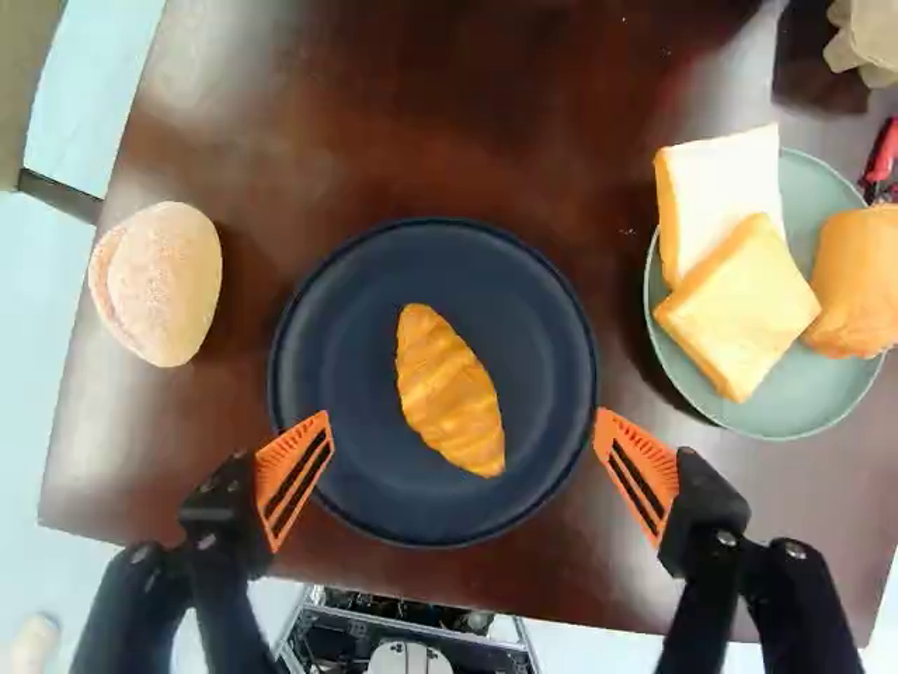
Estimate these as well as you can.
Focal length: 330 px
The camera's distance to the bread roll comes out to 207 millimetres.
The estimated length of the bread roll is 105 millimetres.
